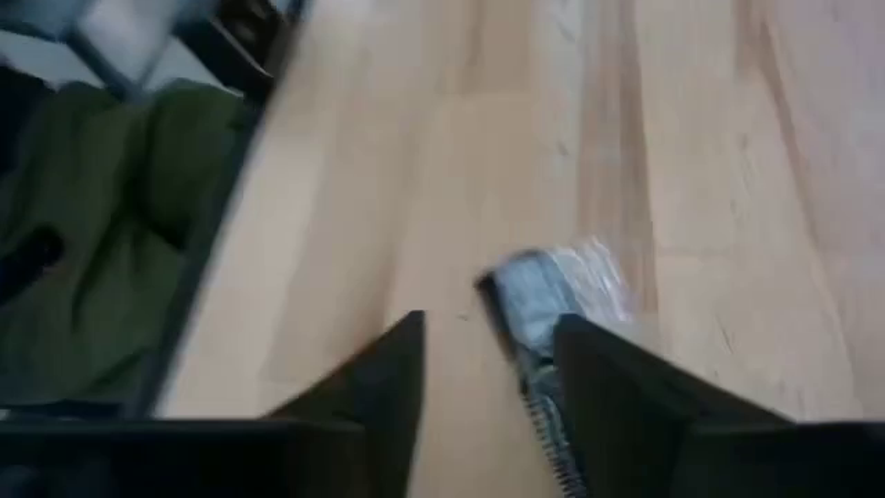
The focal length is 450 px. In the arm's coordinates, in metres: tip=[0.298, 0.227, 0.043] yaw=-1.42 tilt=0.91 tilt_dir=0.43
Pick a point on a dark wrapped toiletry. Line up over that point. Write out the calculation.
Dark wrapped toiletry: pixel (537, 321)
Where the gripper would land: (515, 364)
Error right in the picture ≈ 0.008 m
Error up in the picture ≈ 0.012 m
Picture right, in the arm's axes = (cos(yaw), sin(yaw)) = (cos(-1.42), sin(-1.42)) = (0.150, -0.989)
Picture up, in the arm's axes = (-sin(yaw), cos(yaw)) = (0.989, 0.150)
Move = error right × picture right + error up × picture up = 0.008 × (0.150, -0.989) + 0.012 × (0.989, 0.150) = (0.013, -0.006) m
Target = tip + move = (0.298, 0.227) + (0.013, -0.006) = (0.311, 0.221) m
Length of the move = √(0.013² + (-0.006)²) = 0.014 m
Already lined up (within 0.02 m)? 0.014 < 0.02, so yes
